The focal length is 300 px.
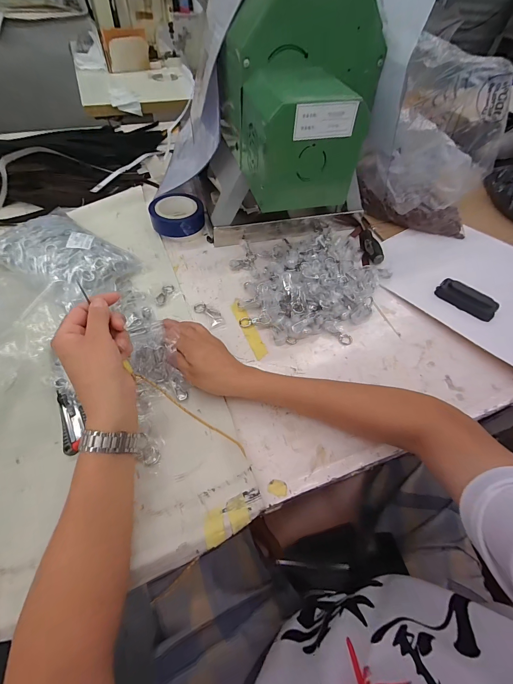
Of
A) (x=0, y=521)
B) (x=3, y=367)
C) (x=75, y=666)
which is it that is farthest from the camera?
(x=3, y=367)

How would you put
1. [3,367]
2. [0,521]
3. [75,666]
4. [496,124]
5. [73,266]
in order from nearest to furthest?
[75,666] < [0,521] < [3,367] < [73,266] < [496,124]

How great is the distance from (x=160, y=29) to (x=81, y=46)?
0.405 metres

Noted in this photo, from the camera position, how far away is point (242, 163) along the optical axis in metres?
0.554

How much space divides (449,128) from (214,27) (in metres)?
0.562

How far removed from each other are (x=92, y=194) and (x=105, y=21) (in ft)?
3.449

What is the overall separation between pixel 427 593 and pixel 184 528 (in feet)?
0.853

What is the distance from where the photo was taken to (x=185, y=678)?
0.349m

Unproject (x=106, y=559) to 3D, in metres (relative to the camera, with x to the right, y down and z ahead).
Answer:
(-0.149, 0.217, 0.298)

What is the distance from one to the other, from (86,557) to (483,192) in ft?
4.077

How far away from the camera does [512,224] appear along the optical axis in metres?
0.823

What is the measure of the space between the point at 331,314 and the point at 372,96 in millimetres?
393

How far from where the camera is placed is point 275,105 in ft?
1.245

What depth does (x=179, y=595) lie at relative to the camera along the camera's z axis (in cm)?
38.3

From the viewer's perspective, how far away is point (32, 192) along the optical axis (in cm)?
73.2

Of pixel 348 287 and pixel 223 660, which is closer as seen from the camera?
pixel 223 660

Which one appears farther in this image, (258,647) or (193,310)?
(193,310)

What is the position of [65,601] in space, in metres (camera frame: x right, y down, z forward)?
(-0.165, 0.224, 0.259)

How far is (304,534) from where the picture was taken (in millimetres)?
719

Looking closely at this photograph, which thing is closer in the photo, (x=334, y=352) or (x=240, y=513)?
(x=240, y=513)

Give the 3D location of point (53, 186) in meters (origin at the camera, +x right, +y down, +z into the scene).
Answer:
(-0.512, -0.392, 0.756)

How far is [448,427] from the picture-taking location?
33.0 centimetres

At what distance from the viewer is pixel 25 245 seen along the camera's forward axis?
0.554 meters
